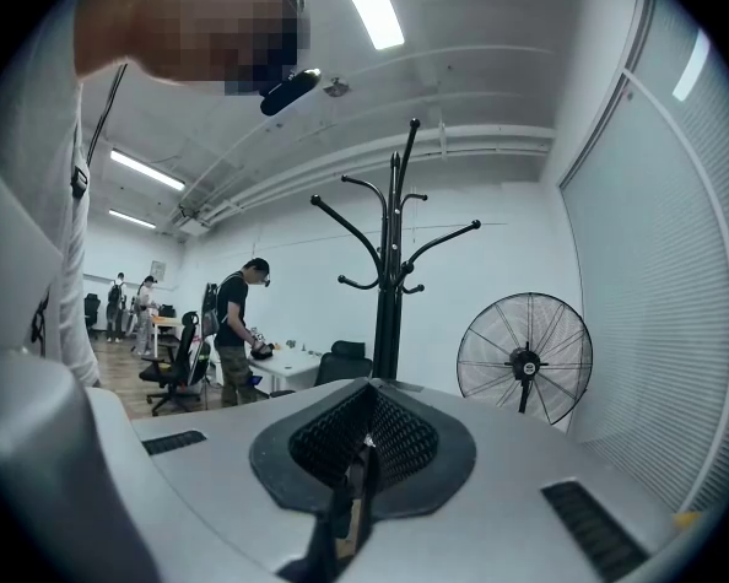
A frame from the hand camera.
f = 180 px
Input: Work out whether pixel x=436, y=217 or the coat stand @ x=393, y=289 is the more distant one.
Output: pixel x=436, y=217
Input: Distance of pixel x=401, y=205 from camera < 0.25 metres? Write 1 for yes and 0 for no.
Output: 0
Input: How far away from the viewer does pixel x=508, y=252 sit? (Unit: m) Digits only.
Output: 1.35
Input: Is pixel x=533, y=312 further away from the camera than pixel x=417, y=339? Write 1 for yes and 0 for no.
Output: 0
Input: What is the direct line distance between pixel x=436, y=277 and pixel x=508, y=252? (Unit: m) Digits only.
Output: 0.70
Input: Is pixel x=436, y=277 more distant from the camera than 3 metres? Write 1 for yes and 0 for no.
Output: 0
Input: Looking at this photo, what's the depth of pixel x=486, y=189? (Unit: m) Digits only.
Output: 1.50
